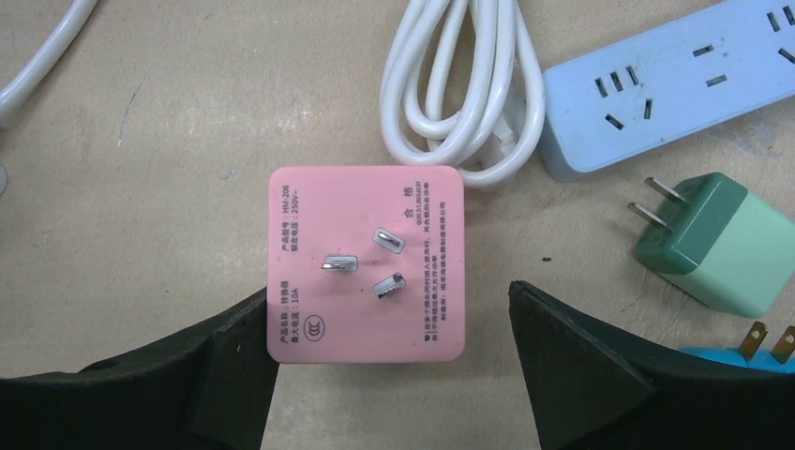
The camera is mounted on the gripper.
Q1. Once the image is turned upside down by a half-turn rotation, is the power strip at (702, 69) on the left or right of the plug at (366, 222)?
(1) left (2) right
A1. (1) left

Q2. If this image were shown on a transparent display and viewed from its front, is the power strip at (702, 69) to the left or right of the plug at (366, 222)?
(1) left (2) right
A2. (2) right

